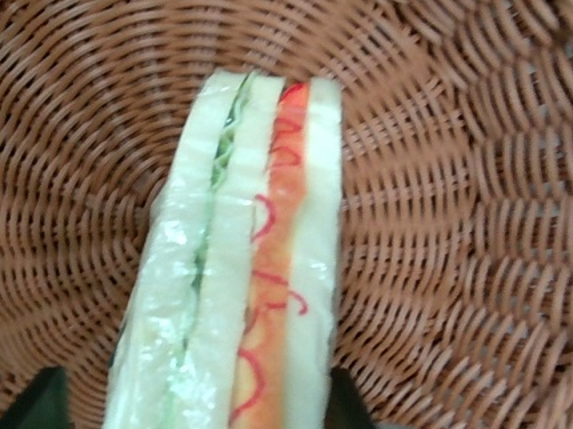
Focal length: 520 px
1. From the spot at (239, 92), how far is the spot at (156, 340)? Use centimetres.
roughly 9.1 centimetres
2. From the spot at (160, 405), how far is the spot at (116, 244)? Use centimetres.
roughly 10.5 centimetres
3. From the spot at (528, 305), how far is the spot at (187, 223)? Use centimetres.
roughly 12.8 centimetres
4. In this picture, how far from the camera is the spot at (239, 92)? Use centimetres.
The camera is 17.7 centimetres from the spot at (239, 92).
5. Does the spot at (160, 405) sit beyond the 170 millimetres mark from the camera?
No.
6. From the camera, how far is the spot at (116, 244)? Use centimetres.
It's 20.8 centimetres away.
